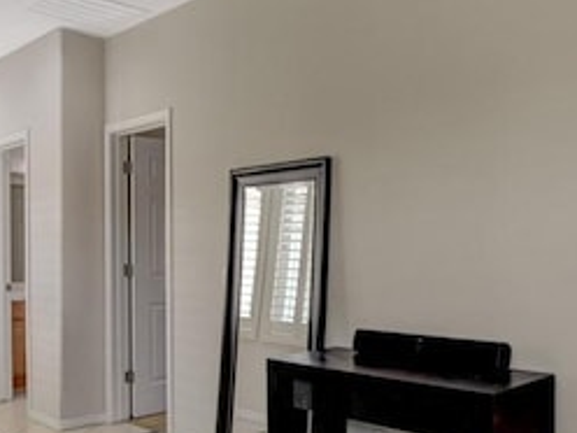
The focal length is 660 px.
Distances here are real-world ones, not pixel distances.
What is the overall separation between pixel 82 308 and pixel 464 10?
3588 millimetres

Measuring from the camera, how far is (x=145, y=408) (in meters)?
5.34

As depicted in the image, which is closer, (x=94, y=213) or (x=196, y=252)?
(x=196, y=252)

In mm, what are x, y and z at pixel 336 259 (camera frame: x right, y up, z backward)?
(261, -218, -3355)

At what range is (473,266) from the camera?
265 centimetres

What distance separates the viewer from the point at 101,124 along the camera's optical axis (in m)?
5.36

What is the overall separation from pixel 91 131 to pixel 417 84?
3043 mm

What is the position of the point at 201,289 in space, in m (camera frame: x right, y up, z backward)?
(-0.49, -0.46, -4.35)

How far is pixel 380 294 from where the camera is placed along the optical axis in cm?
309

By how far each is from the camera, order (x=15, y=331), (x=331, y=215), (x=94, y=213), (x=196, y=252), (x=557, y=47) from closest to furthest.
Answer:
(x=557, y=47) → (x=331, y=215) → (x=196, y=252) → (x=94, y=213) → (x=15, y=331)

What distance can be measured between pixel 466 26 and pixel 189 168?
2.27m

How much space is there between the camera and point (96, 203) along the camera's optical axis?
5316 millimetres

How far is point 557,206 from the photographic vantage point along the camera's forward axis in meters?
2.34

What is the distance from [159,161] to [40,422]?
2.06 meters

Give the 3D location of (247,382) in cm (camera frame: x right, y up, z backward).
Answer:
(-19, -94, -387)

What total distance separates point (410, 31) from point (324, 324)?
4.83ft

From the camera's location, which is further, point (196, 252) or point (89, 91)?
point (89, 91)

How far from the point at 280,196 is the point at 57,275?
7.14 ft

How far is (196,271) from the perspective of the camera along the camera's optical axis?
4.41 metres

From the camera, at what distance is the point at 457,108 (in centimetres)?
275

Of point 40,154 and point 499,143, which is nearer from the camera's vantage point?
point 499,143

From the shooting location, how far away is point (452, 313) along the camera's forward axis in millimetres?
2732

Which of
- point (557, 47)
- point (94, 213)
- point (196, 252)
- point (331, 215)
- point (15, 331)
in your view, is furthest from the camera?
point (15, 331)
